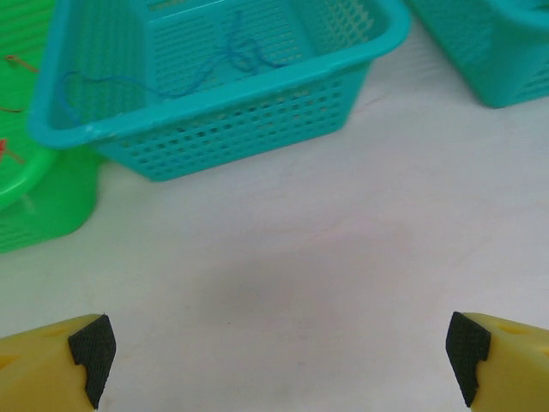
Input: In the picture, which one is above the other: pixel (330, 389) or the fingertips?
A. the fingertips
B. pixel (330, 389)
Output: A
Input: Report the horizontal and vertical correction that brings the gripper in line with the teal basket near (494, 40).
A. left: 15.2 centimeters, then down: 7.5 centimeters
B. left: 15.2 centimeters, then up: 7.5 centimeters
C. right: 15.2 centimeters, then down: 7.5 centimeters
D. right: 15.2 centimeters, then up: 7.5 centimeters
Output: D
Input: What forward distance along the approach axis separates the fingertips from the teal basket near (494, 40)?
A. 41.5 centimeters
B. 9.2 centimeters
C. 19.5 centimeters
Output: C
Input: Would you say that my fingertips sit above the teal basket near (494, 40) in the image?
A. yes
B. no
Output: B
